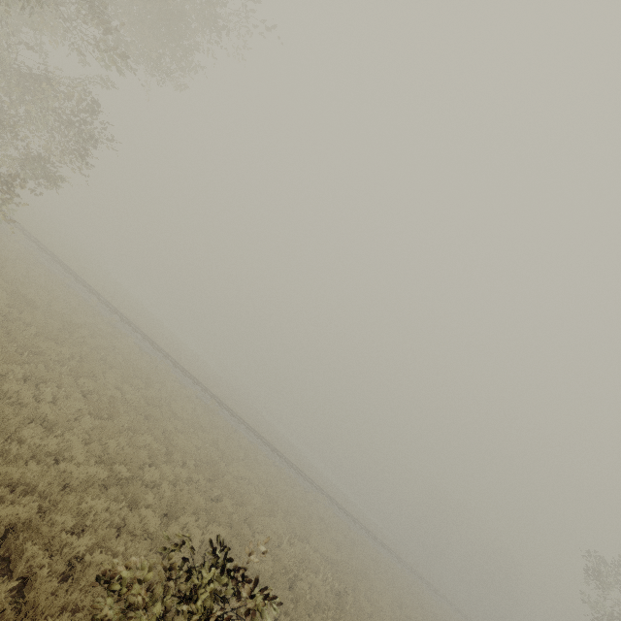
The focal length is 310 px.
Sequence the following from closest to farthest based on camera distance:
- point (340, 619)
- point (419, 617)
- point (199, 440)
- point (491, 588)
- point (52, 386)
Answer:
point (52, 386) < point (340, 619) < point (199, 440) < point (419, 617) < point (491, 588)

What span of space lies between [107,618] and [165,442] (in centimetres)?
1068

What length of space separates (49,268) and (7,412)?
64.4 ft

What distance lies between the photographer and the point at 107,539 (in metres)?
6.59

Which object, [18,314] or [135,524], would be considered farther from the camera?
[18,314]

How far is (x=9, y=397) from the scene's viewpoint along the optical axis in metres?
8.18

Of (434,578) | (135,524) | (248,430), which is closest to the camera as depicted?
(135,524)

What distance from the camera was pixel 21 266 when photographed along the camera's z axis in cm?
1670

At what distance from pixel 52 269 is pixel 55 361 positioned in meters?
14.4

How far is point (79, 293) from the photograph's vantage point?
2262 centimetres

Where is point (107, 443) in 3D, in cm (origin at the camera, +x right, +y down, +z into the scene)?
(-637, 418, 973)

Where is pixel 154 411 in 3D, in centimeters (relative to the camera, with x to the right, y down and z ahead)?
(-721, 469, 1438)

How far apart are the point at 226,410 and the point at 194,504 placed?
18.1 metres

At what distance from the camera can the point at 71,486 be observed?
7.14 metres

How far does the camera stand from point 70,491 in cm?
715

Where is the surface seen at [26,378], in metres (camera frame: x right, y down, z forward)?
(-8.93, 2.15, 9.77)

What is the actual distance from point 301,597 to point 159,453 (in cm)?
702

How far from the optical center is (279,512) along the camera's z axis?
56.0ft

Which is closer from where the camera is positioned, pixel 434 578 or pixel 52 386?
pixel 52 386

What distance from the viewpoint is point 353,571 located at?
18.2 m

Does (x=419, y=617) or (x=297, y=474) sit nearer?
(x=419, y=617)
